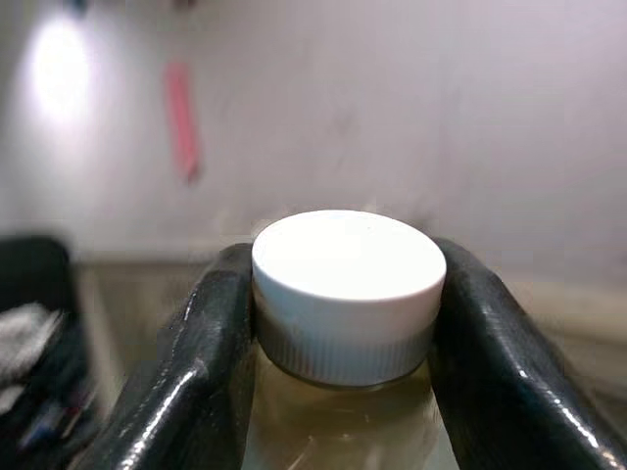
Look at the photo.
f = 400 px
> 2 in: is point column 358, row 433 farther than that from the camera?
yes
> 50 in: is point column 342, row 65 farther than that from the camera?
no
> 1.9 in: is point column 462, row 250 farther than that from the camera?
yes
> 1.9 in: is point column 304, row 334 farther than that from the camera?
yes
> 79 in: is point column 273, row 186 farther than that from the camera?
no
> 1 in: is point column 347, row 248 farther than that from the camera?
yes
